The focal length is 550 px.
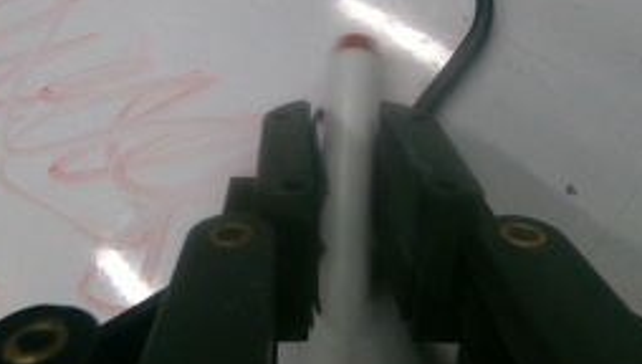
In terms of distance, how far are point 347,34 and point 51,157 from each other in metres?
0.079

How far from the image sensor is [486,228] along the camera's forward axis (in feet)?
0.240

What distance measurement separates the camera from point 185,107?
129 millimetres

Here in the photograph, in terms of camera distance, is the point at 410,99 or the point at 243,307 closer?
the point at 243,307

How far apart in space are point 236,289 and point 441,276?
0.097ft

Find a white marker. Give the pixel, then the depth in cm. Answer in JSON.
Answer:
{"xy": [347, 160], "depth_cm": 9.5}

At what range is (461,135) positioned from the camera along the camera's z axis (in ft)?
0.371

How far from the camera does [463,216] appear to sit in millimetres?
74

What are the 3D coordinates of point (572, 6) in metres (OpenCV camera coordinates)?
(0.053, -0.037, 0.115)

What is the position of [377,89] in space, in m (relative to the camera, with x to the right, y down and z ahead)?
(0.011, -0.018, 0.106)

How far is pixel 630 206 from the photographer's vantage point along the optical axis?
10.2cm

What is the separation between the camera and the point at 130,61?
0.137 metres

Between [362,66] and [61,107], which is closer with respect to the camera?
[362,66]

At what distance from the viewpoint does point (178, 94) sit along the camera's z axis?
130 millimetres

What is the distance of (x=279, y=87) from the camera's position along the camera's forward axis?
124 millimetres

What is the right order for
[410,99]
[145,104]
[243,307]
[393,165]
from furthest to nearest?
[145,104] → [410,99] → [393,165] → [243,307]

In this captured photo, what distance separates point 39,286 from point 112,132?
3.9cm

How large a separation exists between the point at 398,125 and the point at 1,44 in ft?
0.408
